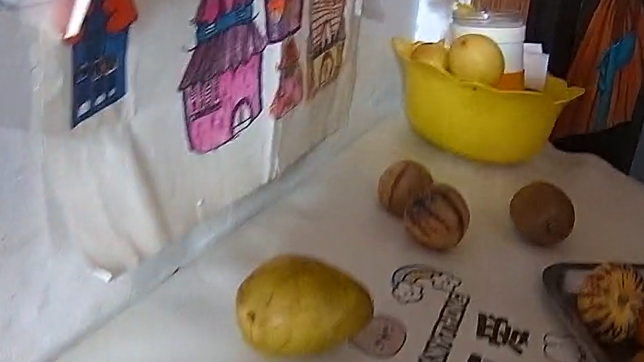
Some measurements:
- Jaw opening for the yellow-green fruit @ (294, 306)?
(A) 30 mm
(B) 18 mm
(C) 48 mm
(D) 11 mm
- (C) 48 mm
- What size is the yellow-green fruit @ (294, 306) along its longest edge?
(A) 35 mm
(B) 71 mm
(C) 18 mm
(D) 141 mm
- (B) 71 mm
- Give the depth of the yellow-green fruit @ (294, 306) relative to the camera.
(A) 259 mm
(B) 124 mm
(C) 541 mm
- (A) 259 mm
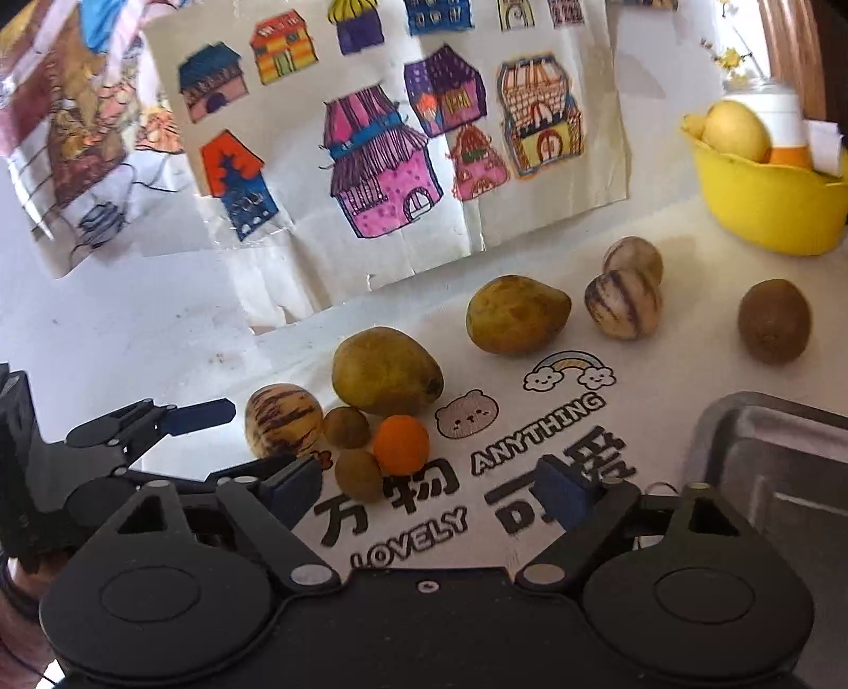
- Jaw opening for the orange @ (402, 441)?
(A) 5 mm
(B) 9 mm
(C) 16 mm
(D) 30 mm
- (D) 30 mm
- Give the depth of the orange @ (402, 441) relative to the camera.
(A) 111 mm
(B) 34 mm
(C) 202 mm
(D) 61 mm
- (C) 202 mm
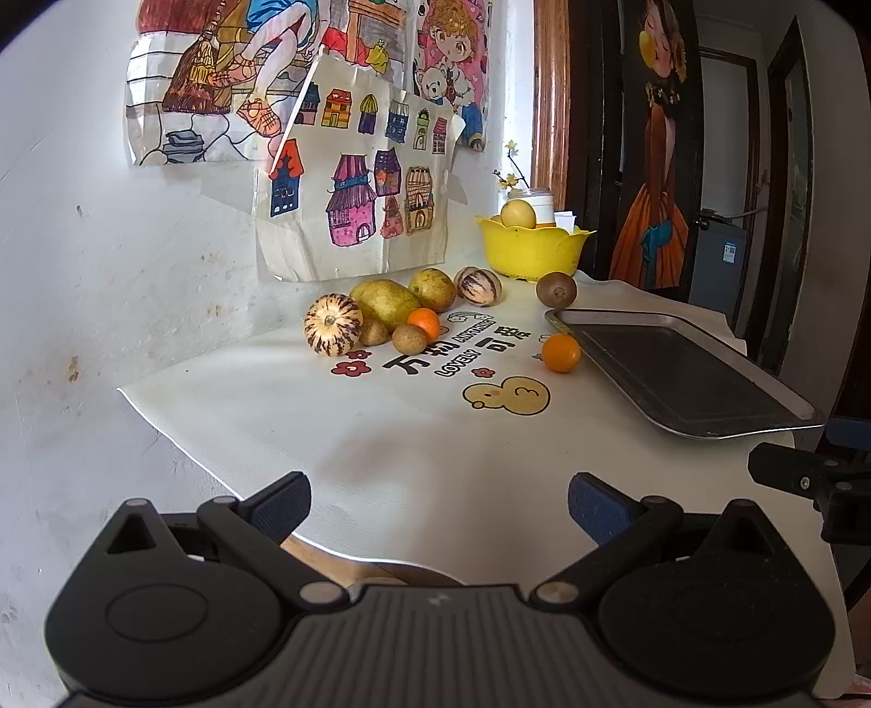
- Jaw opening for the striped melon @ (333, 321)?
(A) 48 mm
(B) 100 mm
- (A) 48 mm
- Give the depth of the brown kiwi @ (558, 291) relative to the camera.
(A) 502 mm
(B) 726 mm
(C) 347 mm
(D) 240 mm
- (A) 502 mm
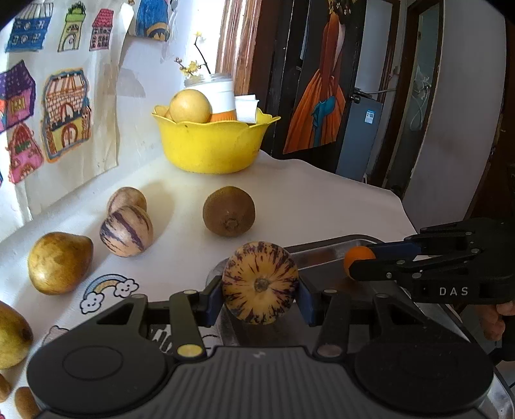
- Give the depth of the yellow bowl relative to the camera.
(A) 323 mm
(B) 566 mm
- (A) 323 mm
